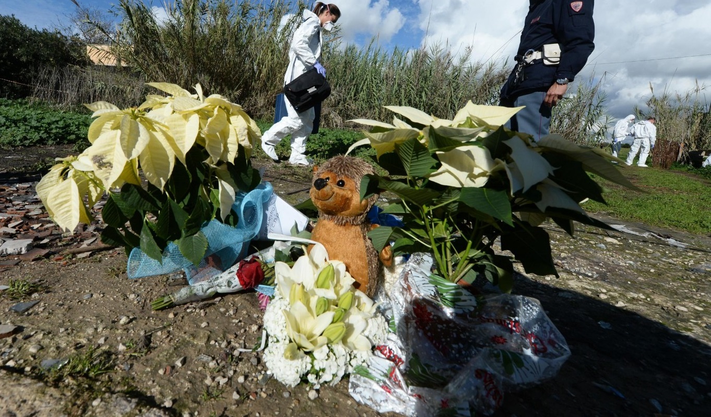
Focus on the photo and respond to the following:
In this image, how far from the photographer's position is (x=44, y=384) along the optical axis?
3.86 feet

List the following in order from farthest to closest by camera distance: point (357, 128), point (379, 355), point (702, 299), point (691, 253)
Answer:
point (357, 128) → point (691, 253) → point (702, 299) → point (379, 355)

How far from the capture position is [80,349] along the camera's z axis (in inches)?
53.3

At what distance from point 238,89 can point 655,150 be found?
13.9 metres

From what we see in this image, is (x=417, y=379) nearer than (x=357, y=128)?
Yes

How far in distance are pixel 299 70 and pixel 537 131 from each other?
304cm

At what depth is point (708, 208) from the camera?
5.77 meters

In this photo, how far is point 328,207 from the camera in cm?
139

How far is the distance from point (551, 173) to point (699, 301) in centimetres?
218

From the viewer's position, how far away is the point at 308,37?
4.60 m

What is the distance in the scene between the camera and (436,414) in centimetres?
114

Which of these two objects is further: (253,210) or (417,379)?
(253,210)

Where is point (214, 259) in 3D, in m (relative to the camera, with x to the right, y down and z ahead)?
(-0.62, 0.23, 1.72)

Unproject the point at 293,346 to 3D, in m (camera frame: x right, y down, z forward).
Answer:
(-0.19, 0.43, 1.21)

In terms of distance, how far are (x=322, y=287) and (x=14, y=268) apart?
69.8 inches

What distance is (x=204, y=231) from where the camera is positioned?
5.03 feet

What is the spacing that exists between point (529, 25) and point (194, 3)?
757cm

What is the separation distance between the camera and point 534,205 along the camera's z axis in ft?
3.49

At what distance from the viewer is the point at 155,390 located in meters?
1.21

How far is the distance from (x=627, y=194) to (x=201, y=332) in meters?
6.92

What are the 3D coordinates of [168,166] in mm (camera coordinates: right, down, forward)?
(-612, -136, 1275)

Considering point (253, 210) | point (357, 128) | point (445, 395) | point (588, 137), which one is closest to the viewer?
point (445, 395)

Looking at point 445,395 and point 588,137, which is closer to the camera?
point 445,395
